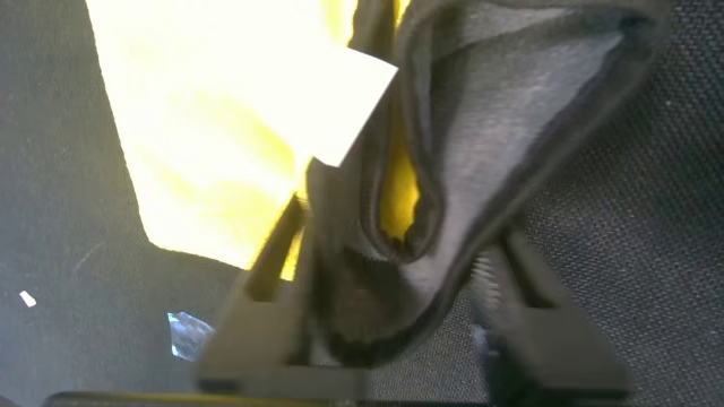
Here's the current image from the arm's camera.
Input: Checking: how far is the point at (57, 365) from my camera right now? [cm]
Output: 29.3 cm
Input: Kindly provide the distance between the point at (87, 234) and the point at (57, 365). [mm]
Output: 148 mm
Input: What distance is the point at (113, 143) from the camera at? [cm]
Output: 19.6 cm
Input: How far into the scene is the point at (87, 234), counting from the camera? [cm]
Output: 22.7 cm
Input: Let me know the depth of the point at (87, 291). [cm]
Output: 24.6 cm
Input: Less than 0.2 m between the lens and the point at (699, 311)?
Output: yes
